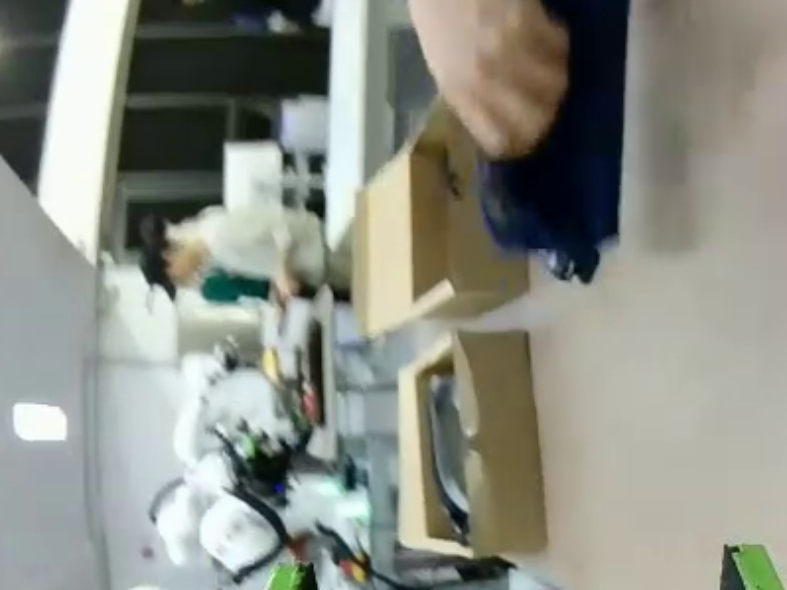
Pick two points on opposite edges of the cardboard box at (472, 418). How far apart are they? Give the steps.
Real span ≈ 23.0 cm
Endpoints: (472, 334), (472, 555)
Span in the image = 555 − 334 = 221 px
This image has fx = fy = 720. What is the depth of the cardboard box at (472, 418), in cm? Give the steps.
Depth = focal length × real span ÷ span in the image = 720 × 23.0 ÷ 221 = 74.9 cm
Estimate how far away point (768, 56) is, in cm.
39.8
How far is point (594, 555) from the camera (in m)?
0.649
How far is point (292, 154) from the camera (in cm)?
568.6
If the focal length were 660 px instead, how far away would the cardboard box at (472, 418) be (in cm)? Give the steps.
Depth = focal length × real span ÷ span in the image = 660 × 23.0 ÷ 221 = 68.7 cm
